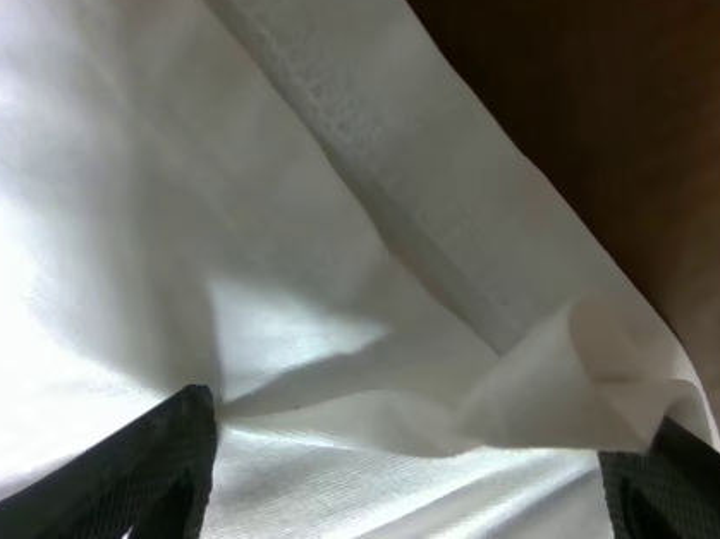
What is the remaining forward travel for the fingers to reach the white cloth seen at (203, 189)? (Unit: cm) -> 0.7 cm.
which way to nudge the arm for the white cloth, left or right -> Left.
